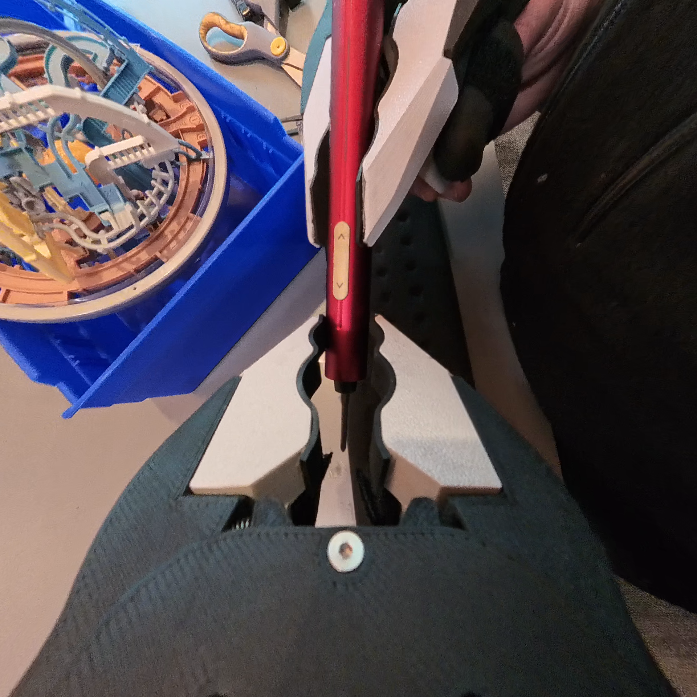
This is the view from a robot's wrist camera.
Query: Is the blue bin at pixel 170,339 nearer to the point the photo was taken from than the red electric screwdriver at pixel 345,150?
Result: No
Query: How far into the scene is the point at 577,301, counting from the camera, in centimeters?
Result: 15.1 cm
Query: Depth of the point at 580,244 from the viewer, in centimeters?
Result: 14.0 cm
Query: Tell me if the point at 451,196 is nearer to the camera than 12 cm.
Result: No
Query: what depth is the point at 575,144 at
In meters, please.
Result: 0.132 m
